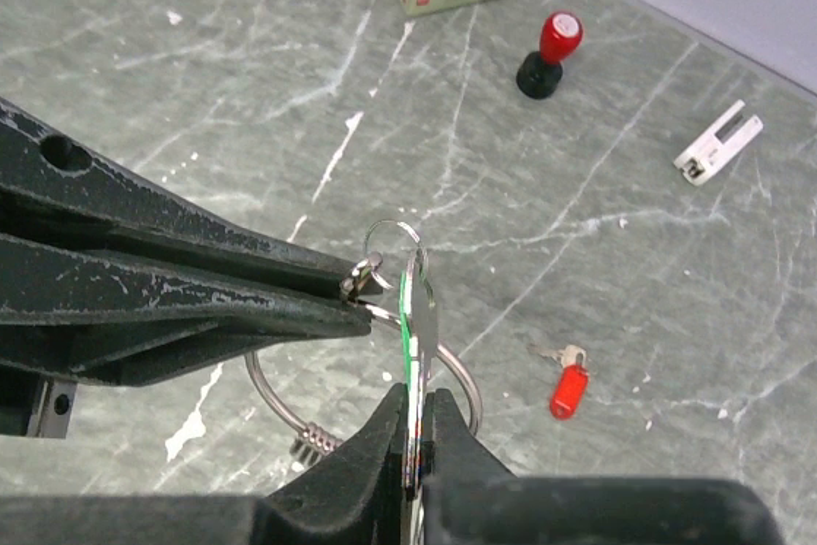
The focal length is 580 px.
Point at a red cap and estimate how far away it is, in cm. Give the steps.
Pixel: (560, 40)
Edge pixels: (545, 24), (571, 50)
Apparent span = sqrt((571 - 545)^2 + (50 - 24)^2) = 37 px
True span ≈ 3.2 cm
Depth = focal length * true span / apparent span = 580 * 3.2 / 37 = 50.2 cm
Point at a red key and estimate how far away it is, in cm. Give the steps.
Pixel: (573, 383)
Edge pixels: (557, 418), (581, 365)
Apparent span = sqrt((581 - 557)^2 + (418 - 365)^2) = 58 px
True span ≈ 5.0 cm
Depth = focal length * true span / apparent span = 580 * 5.0 / 58 = 50.0 cm
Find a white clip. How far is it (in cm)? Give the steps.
Pixel: (732, 132)
Edge pixels: (705, 130), (732, 158)
Apparent span = sqrt((732 - 705)^2 + (158 - 130)^2) = 39 px
True span ≈ 3.7 cm
Depth = focal length * true span / apparent span = 580 * 3.7 / 39 = 55.0 cm
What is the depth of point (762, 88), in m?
0.622
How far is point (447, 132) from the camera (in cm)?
52.2
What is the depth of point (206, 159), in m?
0.466
